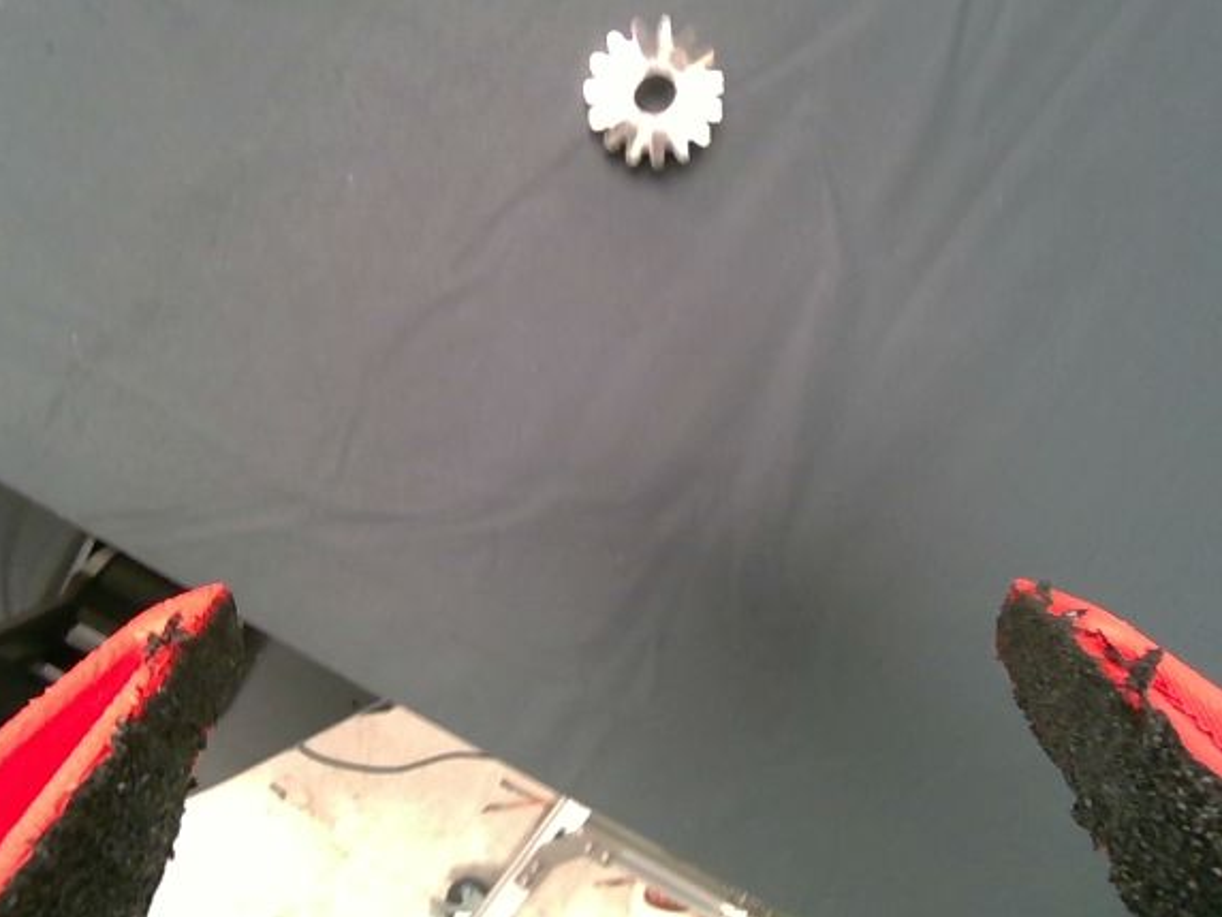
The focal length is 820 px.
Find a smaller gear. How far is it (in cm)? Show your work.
Pixel: (652, 90)
Endpoints: (600, 51), (710, 139)
Apparent size = √((710 − 600)² + (139 − 51)²) = 141 px
Physical size ≈ 5.3 cm
Depth = focal length × physical size ÷ apparent size = 820 × 5.3 ÷ 141 = 30.8 cm
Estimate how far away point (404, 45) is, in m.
0.327
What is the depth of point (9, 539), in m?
0.980
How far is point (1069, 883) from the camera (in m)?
0.396
